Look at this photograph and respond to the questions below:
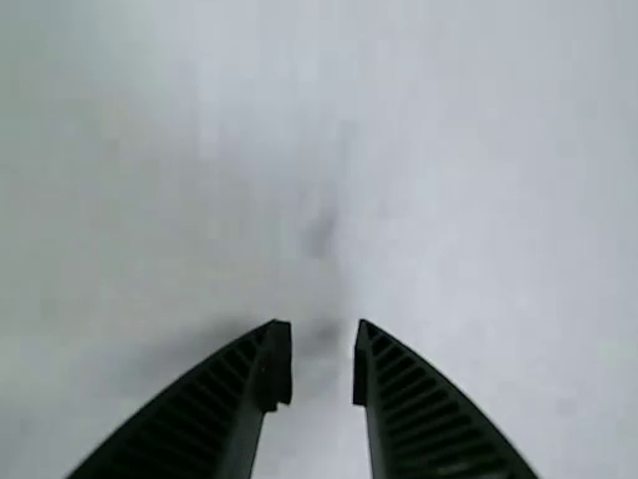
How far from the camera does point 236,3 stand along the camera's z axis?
0.460 ft

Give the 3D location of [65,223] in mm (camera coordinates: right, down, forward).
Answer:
(-64, -4, 143)

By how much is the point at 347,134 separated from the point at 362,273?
0.114 feet

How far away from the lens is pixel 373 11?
139 mm

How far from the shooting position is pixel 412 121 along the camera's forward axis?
139 millimetres

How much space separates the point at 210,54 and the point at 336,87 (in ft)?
0.105

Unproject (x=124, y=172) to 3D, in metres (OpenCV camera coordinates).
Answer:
(-0.049, -0.017, 0.142)

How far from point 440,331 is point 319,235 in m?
0.039

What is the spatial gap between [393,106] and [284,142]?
28 mm

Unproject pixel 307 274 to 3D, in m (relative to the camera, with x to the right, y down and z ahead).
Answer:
(-0.003, 0.009, 0.142)

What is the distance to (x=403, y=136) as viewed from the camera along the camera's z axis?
14.0cm

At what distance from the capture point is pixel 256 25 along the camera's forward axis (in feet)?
0.460

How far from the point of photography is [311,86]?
140 mm

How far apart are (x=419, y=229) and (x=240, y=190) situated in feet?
0.151

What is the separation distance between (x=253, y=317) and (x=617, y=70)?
10.8 cm

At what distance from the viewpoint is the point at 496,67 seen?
138 millimetres

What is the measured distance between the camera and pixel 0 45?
0.140 m

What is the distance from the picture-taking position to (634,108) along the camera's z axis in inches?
5.44
